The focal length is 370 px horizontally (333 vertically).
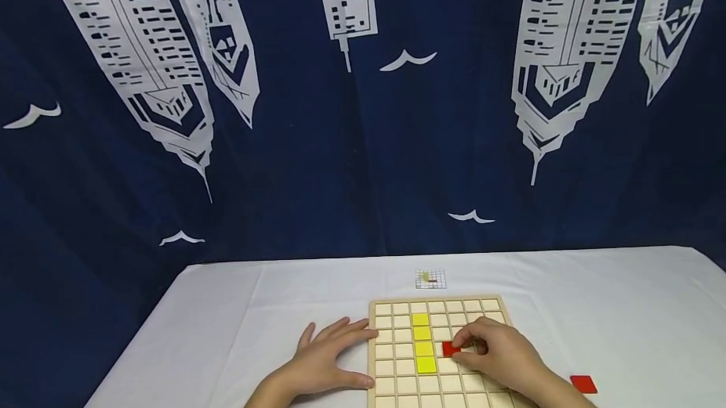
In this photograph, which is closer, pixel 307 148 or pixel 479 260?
pixel 307 148

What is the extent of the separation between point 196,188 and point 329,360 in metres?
0.398

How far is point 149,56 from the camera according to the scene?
0.538 m

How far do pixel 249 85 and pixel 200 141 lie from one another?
0.495ft

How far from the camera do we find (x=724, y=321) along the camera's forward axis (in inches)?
20.34

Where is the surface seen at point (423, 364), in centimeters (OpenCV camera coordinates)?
(8.4, 25.0, 50.0)

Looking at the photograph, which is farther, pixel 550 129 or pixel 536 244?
pixel 536 244

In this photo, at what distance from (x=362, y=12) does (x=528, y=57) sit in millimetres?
227

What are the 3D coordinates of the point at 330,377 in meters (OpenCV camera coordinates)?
(-0.043, 0.251, 0.466)

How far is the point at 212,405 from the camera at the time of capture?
0.476m

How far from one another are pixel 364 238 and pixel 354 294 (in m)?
0.122

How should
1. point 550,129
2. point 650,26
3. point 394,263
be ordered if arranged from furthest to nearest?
point 394,263, point 550,129, point 650,26

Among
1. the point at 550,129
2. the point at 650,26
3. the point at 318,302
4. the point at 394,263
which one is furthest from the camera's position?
the point at 394,263

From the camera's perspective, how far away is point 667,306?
552 millimetres

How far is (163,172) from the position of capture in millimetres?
642

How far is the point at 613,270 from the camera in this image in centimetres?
63.3

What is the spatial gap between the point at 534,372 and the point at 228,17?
596 millimetres

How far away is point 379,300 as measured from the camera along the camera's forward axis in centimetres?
62.6

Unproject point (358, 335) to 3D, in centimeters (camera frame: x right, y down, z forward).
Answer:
(-0.6, 21.9, 54.0)

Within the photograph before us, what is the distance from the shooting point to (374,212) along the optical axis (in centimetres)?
67.0

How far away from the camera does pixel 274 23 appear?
50.0 centimetres

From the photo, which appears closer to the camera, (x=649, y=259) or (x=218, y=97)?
(x=218, y=97)

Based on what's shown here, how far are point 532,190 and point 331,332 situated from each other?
0.423 meters
